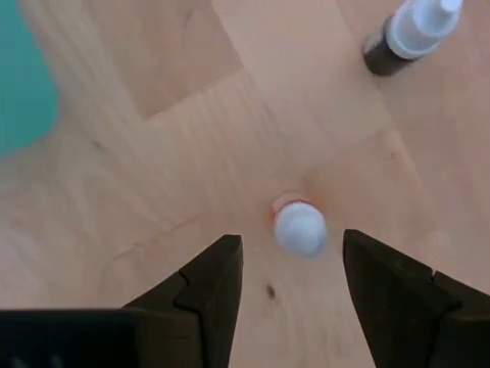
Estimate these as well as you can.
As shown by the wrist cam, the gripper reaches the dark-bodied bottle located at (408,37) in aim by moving up.
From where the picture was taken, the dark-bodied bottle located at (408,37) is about 4 inches away.
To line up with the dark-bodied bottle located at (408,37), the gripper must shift right.
